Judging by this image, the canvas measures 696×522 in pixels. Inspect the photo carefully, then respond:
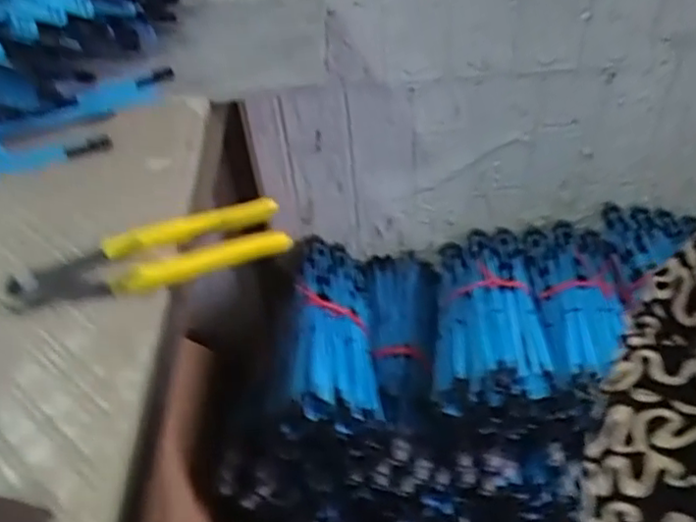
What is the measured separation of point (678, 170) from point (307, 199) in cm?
49.1

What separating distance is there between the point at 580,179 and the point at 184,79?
52.2 centimetres

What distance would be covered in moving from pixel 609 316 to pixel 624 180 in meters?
0.218

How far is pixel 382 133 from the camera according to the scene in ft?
2.616

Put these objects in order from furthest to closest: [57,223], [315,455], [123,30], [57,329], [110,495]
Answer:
[315,455] > [123,30] > [57,223] > [57,329] > [110,495]

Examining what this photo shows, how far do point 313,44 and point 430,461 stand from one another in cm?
47.3

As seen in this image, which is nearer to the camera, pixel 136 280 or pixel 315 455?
pixel 136 280

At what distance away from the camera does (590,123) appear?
0.796 metres

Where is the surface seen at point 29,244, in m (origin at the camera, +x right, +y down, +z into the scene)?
(-0.208, -0.011, 0.436)

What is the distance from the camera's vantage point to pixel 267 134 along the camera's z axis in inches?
32.91

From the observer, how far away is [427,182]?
0.864 meters

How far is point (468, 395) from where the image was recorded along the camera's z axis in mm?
691

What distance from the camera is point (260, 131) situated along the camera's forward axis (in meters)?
0.826

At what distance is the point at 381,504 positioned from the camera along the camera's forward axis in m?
0.824

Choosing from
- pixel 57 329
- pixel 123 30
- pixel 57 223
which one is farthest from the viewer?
pixel 123 30

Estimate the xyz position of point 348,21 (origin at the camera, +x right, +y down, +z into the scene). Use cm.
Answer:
(0.0, -24.5, 66.9)

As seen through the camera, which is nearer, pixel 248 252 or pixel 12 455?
pixel 12 455

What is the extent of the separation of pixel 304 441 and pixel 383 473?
104mm

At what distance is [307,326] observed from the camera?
0.750 meters

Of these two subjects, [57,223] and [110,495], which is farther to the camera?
[57,223]

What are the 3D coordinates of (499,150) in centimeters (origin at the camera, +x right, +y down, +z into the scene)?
(19.1, -14.0, 82.2)

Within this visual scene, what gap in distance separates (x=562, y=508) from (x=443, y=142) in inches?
19.01

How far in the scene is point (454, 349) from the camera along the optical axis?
737 mm
